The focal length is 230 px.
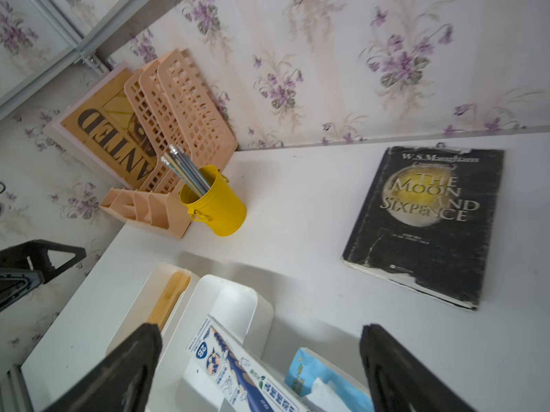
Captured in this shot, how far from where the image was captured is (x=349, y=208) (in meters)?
0.418

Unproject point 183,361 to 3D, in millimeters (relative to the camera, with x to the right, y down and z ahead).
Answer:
(-150, 236, 366)

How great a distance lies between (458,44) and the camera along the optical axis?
355 millimetres

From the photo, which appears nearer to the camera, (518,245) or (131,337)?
(131,337)

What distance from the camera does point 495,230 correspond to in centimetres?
31.3

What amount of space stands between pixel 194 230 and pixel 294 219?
25.9 centimetres

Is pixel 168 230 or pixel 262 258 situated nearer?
pixel 262 258

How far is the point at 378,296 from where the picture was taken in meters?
0.323

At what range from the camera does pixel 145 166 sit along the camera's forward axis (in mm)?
635

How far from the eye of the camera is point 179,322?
1.166 ft

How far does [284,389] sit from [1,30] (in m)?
0.904

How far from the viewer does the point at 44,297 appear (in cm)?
59.3

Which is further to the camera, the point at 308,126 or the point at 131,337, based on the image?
the point at 308,126

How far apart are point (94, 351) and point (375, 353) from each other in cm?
62.5

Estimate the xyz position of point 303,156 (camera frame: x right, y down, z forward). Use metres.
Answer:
(0.063, -0.108, 0.546)

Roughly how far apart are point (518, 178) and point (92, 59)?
38.79 inches

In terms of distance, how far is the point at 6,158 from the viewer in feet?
1.677

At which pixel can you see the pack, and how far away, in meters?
(308,371), 0.255 meters
